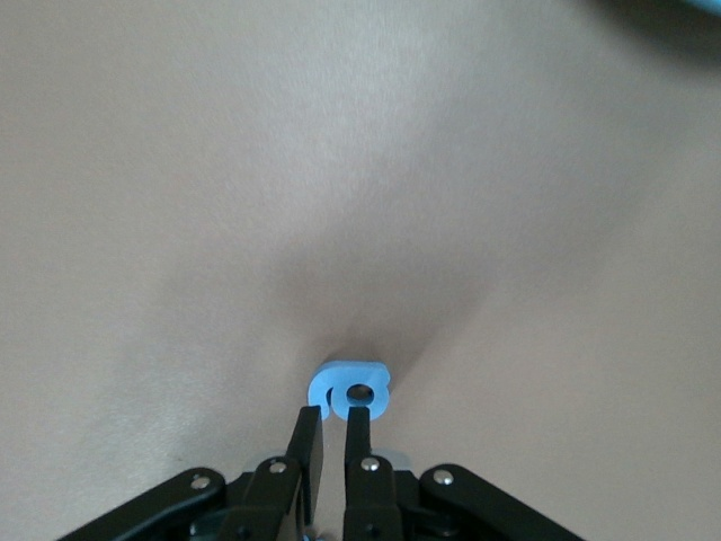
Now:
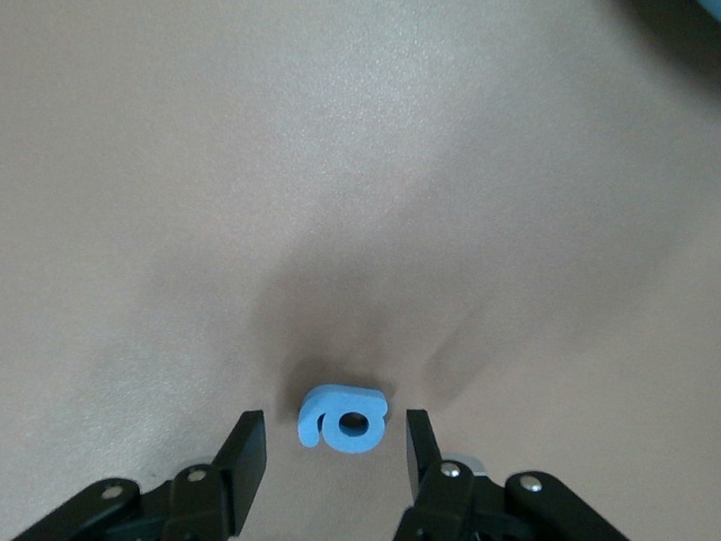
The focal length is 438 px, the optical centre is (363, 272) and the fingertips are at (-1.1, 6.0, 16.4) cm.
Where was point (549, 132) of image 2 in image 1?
[518, 105]
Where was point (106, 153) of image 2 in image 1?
[106, 164]
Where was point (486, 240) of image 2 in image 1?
[467, 213]
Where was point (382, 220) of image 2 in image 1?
[369, 203]
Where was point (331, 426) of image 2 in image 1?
[340, 399]
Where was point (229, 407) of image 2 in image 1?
[243, 390]
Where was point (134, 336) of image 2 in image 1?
[149, 332]
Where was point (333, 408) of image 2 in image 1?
[340, 382]
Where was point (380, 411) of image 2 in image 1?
[383, 382]
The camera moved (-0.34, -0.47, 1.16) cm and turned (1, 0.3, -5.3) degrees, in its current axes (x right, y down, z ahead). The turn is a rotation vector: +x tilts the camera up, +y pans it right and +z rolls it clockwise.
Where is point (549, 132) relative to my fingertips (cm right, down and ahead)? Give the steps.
In image 1: (518, 105)
Lens distortion: small
Corrected for the turn = (518, 105) rotated by (-1, -0.3, 5.3) degrees = (529, 129)
Shift in x = 529 - 549 = -20 px
Pixels from centre = 529 - 363 = 166 px
Depth = (focal length * move right - pixels from centre * move ahead) / shift = (438 * (-0.34) - 166 * 1.16) / (-20) = (-148.92 - 192.56) / (-20) = -341.48 / (-20) = 17.1 cm
Right of the camera = (x - centre x) * depth / focal length = (549 - 363) * 17.1 / 438 = 7.3 cm
Down from the camera = (y - centre y) * depth / focal length = (132 - 272) * 17.1 / 438 = -5.5 cm
From the fingertips = (right, down, depth) - fingertips = (7.3, -5.5, 17.1) - (-1.1, 6.0, 16.4) = (8.4, -11.5, 0.7) cm
Would closing now pinch that exact spot? no
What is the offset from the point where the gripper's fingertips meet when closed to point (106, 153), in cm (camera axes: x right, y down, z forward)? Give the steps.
In image 1: (106, 164)
Lens distortion: small
Corrected for the turn = (106, 164) rotated by (-1, -0.3, 5.3) degrees = (115, 148)
Shift in x = 115 - 106 = 9 px, too small to triangulate
Depth by eye ~ 15.6 cm
Right of the camera ~ -9.3 cm
Down from the camera ~ -4.3 cm
From the fingertips = (right, down, depth) - fingertips = (-9.3, -4.3, 15.6) - (-1.1, 6.0, 16.4) = (-8.2, -10.3, -0.8) cm
Would closing now pinch that exact spot? no
